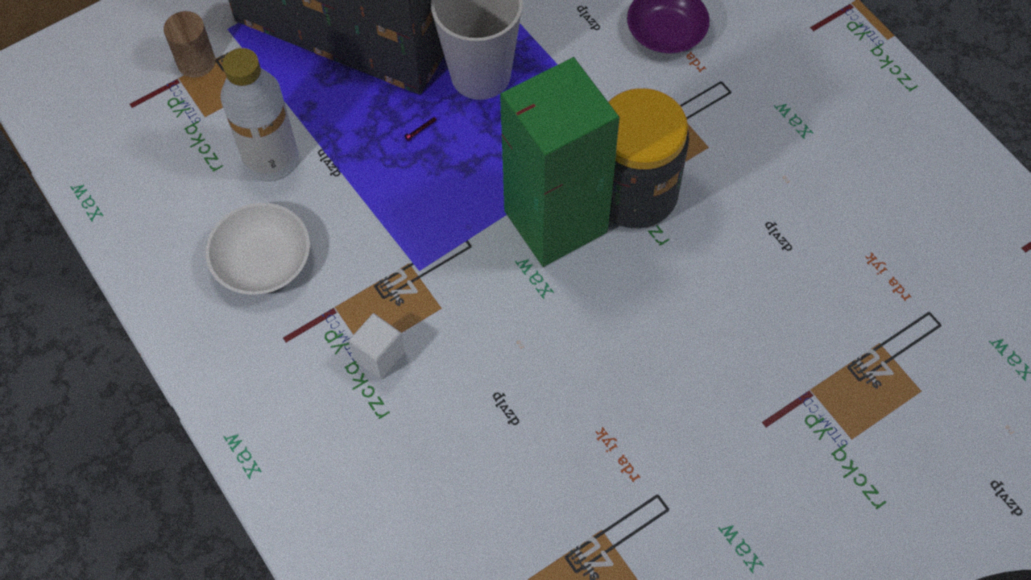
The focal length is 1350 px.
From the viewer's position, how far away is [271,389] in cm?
116.7

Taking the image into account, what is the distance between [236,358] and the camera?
1180mm

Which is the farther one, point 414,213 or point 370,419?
point 414,213

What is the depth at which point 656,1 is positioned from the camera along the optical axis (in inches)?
52.63

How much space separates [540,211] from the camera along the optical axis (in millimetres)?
1135

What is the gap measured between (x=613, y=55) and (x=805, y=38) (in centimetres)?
19.1

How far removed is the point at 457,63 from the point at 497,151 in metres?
0.091

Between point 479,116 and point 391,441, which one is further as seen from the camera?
point 479,116

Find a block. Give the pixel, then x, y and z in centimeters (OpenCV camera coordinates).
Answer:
[377,345], at (-11.6, 4.7, 113.7)

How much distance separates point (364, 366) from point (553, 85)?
0.297m

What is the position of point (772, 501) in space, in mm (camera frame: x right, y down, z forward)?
(213, 175, 1119)

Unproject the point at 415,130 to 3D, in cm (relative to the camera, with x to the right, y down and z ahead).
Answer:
(-9.5, -15.1, 127.7)

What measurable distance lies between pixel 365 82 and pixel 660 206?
32.0 centimetres

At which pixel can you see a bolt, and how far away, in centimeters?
(420, 129), 127.7 centimeters

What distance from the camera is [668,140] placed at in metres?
1.139

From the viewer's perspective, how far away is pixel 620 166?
1.148m

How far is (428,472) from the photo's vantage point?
1133 mm

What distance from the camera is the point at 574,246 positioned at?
1217mm

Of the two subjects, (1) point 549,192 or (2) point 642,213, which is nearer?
(1) point 549,192
